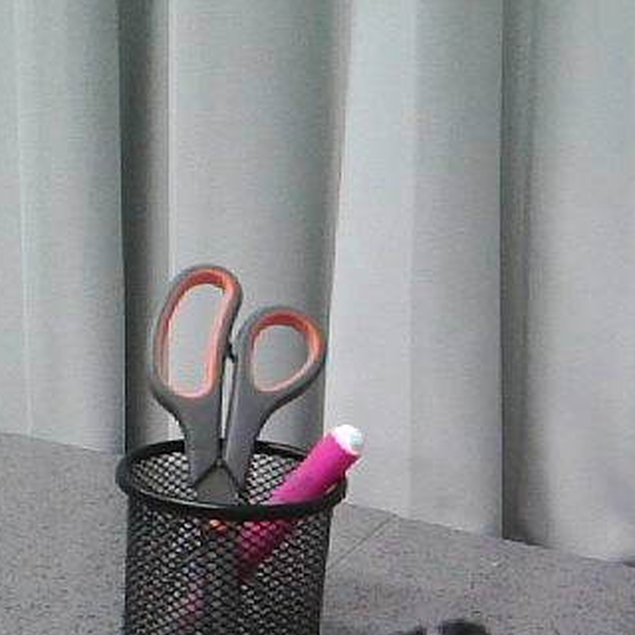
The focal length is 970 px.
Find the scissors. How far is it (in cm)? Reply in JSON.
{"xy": [219, 467], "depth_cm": 41.3}
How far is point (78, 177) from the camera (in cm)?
65.8
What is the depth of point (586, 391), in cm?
63.0
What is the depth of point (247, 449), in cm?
42.2
